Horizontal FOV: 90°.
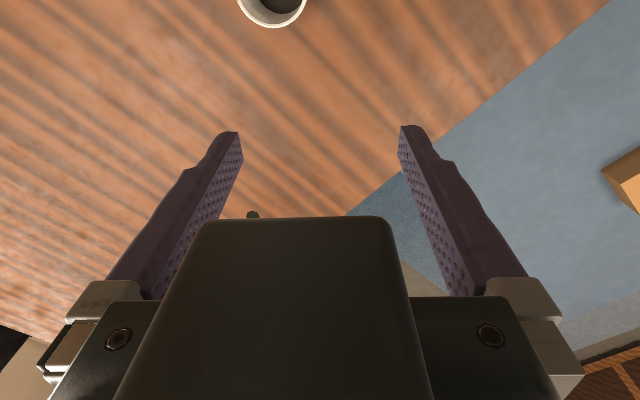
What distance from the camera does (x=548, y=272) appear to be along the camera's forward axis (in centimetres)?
178.7

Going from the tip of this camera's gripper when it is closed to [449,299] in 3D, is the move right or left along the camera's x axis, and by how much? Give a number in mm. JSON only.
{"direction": "right", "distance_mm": 26}

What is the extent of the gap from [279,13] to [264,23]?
0.095m

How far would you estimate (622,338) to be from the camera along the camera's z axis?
2194mm

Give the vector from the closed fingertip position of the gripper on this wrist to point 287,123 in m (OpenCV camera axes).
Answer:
(-0.057, -0.105, 0.397)

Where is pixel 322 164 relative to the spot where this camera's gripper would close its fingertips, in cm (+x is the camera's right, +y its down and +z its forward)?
(0.5, -3.8, 44.3)

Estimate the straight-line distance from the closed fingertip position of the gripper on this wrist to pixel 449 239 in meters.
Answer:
0.091

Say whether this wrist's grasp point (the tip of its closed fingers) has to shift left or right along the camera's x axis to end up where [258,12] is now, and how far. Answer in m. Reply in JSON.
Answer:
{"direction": "left", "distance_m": 0.078}

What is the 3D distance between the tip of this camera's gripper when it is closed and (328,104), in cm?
39.9

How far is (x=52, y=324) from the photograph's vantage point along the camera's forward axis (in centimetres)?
93.4

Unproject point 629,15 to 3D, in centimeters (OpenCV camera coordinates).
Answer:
(102.9, -61.4, 106.7)

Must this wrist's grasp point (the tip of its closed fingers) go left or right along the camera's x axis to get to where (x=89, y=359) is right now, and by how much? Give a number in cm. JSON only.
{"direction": "left", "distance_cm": 4.0}

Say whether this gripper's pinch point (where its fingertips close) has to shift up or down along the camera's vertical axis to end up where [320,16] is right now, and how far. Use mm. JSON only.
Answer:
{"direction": "up", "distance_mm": 238}

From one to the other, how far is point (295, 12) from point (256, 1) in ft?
0.235

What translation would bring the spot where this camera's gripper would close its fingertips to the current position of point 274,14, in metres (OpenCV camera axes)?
(-0.063, -0.230, 0.283)

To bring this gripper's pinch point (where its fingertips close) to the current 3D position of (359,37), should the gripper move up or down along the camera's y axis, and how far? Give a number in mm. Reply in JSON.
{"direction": "up", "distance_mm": 215}

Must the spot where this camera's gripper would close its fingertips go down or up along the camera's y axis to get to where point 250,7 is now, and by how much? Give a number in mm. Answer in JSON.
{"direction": "up", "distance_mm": 209}

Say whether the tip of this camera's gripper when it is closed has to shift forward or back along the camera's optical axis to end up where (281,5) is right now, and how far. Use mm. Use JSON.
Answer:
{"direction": "forward", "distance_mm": 289}

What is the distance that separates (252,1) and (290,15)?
0.052 meters

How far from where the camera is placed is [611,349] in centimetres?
227.4
